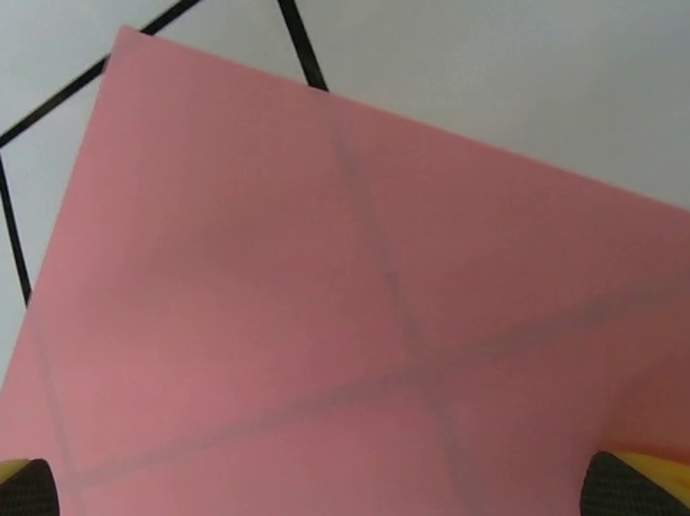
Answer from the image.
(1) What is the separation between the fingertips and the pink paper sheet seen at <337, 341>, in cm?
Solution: 3.2 cm.
